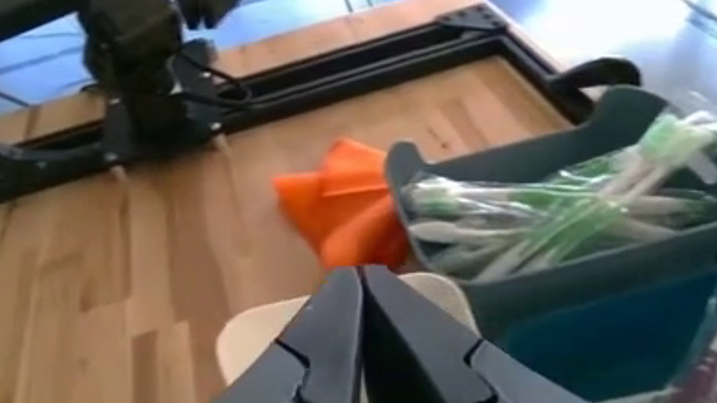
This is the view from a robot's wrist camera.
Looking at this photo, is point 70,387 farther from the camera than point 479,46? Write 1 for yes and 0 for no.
0
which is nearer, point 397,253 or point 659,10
Point 397,253.
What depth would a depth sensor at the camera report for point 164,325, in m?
0.437 m.
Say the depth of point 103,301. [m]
0.461 m.
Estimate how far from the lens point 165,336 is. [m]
0.429 m.
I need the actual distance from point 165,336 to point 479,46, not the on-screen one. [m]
0.431 m.
